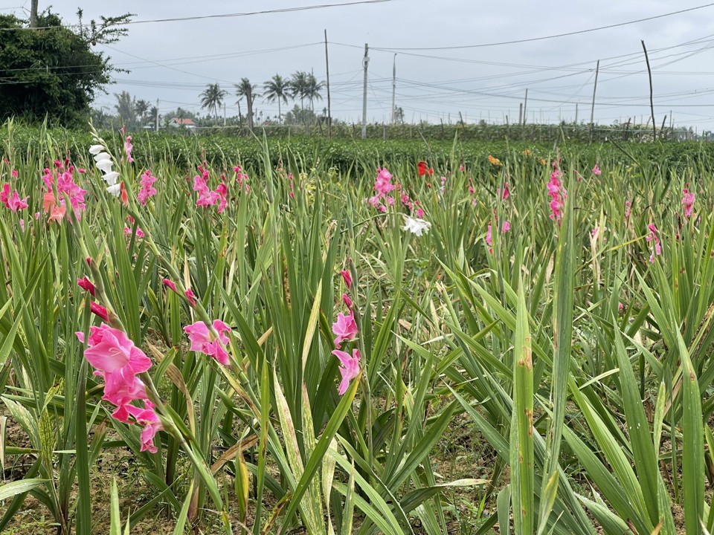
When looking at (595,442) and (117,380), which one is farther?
(595,442)

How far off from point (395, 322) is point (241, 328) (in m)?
0.29

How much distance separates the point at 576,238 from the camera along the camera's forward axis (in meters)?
1.62

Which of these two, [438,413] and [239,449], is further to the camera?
[438,413]

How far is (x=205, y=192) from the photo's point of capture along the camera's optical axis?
1947 millimetres

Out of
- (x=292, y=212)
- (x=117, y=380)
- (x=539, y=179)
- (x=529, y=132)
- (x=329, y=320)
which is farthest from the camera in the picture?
(x=529, y=132)

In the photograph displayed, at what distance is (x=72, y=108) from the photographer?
23.0 meters

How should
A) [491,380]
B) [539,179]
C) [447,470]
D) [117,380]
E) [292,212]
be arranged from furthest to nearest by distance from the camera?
[539,179], [292,212], [447,470], [491,380], [117,380]

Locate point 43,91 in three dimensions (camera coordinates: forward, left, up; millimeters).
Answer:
(22094, 11173, 6269)

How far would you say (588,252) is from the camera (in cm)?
212

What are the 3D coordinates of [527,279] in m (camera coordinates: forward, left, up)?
(1.49, -0.41, -0.03)

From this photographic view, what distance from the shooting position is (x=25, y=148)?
19.1 feet

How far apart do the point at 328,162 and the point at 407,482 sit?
7.52 metres

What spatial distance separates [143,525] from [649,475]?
79 centimetres

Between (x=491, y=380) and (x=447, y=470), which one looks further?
(x=447, y=470)

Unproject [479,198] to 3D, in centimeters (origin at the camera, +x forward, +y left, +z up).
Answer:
(271, -54, 30)

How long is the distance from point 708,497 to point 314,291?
2.48 ft

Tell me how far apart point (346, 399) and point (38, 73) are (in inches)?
971

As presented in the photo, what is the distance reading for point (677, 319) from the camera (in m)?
1.12

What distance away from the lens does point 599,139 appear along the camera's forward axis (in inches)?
720

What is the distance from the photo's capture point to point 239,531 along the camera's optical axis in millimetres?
927

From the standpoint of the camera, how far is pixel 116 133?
5.92ft

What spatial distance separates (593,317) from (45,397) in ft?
3.04
